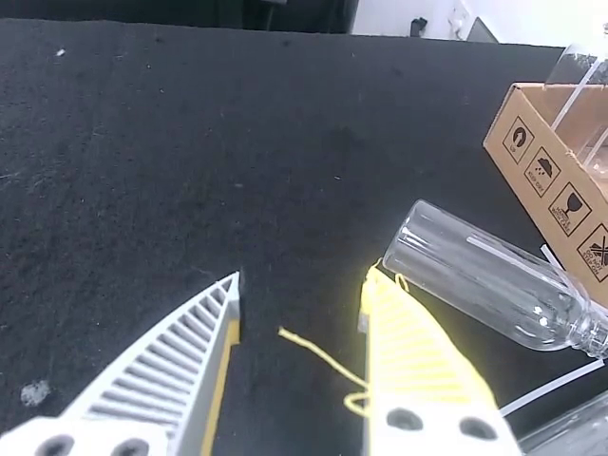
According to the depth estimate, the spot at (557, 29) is 988mm from the camera.
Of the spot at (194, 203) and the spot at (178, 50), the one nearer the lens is the spot at (194, 203).
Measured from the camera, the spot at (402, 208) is 287mm away.
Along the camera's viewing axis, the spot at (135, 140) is 309mm out.
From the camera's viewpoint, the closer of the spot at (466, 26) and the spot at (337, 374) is the spot at (337, 374).
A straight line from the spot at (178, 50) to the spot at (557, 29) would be 966mm long.
